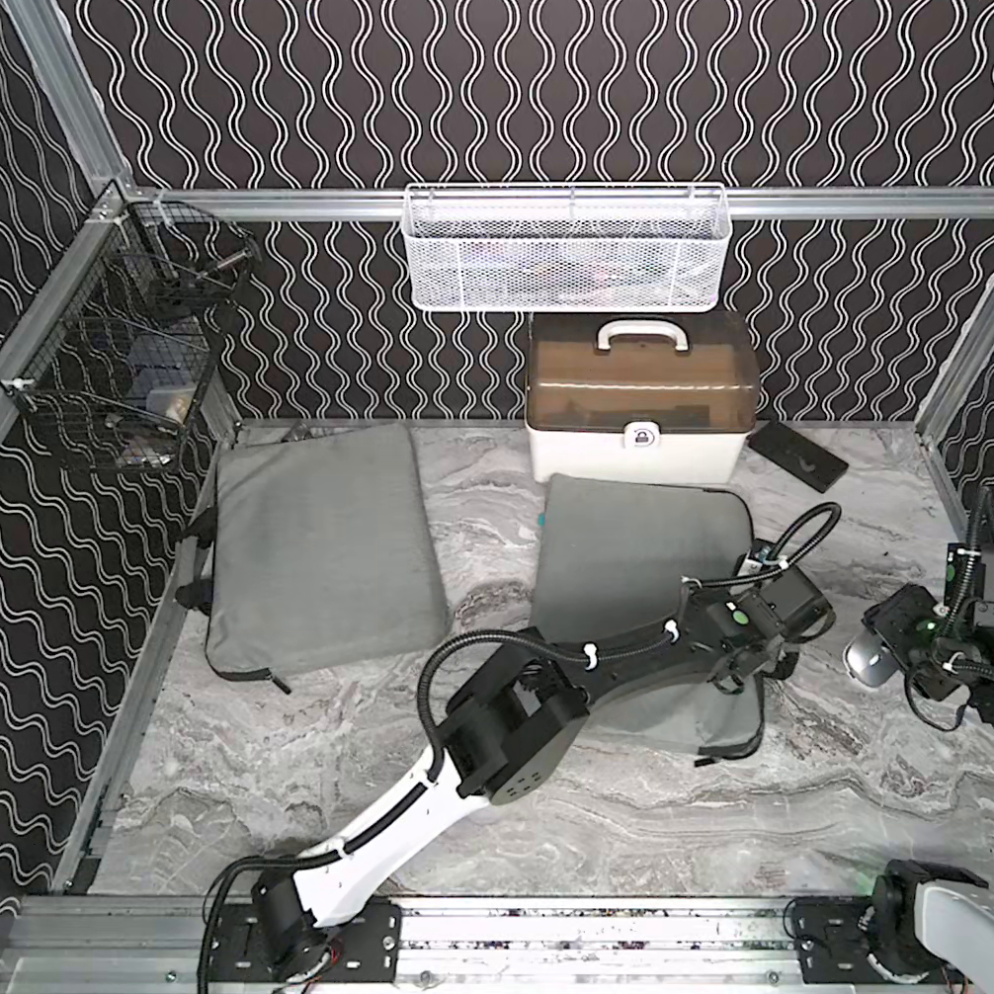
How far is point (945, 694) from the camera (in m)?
0.736
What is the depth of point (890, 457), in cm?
119.3
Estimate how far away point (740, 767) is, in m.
0.881
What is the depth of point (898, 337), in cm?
113.3
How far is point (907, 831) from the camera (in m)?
0.829
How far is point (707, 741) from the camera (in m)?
0.869
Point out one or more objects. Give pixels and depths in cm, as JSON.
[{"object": "brown lid storage box", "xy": [631, 396], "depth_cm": 98.2}, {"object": "black flat pouch", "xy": [801, 459], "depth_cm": 115.5}]
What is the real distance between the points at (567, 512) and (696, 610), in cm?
40.1
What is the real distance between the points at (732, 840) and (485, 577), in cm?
45.6
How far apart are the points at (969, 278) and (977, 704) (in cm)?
73.0
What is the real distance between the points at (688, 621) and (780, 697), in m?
0.322
